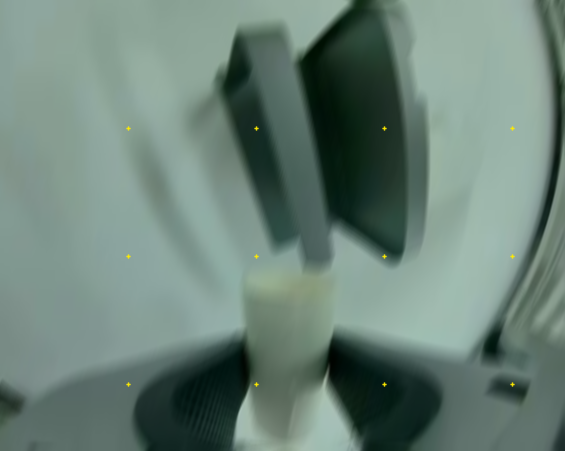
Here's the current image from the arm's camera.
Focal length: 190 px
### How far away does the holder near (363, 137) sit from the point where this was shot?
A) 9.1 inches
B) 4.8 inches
B

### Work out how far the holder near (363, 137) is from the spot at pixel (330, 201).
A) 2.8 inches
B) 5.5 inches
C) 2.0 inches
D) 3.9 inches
A

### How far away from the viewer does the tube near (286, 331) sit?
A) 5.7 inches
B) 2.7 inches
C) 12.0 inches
B

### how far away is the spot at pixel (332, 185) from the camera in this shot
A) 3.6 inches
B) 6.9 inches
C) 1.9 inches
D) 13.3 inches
B

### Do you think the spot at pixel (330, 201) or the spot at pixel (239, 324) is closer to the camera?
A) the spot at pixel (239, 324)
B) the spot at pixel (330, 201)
B

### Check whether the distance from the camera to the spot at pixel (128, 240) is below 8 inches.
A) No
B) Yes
B

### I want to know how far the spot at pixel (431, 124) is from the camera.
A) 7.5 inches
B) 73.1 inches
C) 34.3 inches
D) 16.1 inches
A

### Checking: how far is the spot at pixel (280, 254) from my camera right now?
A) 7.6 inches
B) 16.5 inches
A

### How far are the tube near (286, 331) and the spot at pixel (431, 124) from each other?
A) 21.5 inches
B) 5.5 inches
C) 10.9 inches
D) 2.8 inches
C

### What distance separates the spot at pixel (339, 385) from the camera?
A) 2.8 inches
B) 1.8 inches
A

